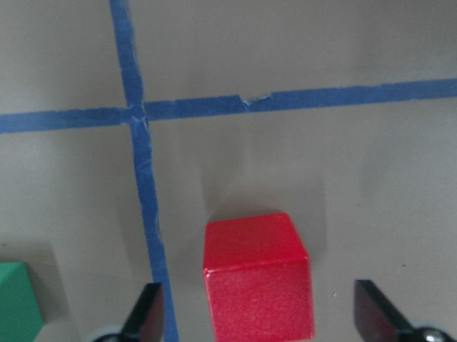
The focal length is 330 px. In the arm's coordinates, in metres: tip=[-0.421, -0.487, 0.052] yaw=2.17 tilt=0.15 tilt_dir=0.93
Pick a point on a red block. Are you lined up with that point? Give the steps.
Red block: at (255, 261)
Where the gripper would land: (256, 290)
Error right in the picture ≈ 0.000 m
Error up in the picture ≈ 0.017 m
Picture right, in the arm's axes = (cos(yaw), sin(yaw)) = (cos(2.17), sin(2.17)) = (-0.564, 0.826)
Picture up, in the arm's axes = (-sin(yaw), cos(yaw)) = (-0.826, -0.564)
Move = error right · picture right + error up · picture up = 0.000 · (-0.564, 0.826) + 0.017 · (-0.826, -0.564) = (-0.014, -0.010) m
New position = tip + move = (-0.421, -0.487) + (-0.014, -0.010) = (-0.435, -0.497) m
Length of the move = √((-0.014)² + (-0.010)²) = 0.017 m
Lined up (within 0.02 m)? 0.017 < 0.02, so yes
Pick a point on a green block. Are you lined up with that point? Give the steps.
Green block: at (21, 320)
Where the gripper would land: (256, 290)
Error right in the picture ≈ -0.132 m
Error up in the picture ≈ -0.030 m
Picture right, in the arm's axes = (cos(yaw), sin(yaw)) = (cos(2.17), sin(2.17)) = (-0.564, 0.826)
Picture up, in the arm's axes = (-sin(yaw), cos(yaw)) = (-0.826, -0.564)
Move = error right · picture right + error up · picture up = -0.132 · (-0.564, 0.826) + (-0.030) · (-0.826, -0.564) = (0.099, -0.092) m
New position = tip + move = (-0.421, -0.487) + (0.099, -0.092) = (-0.322, -0.579) m
Length of the move = √(0.099² + (-0.092)²) = 0.135 m
Lined up (within 0.02 m)? 0.135 ≥ 0.02, so no
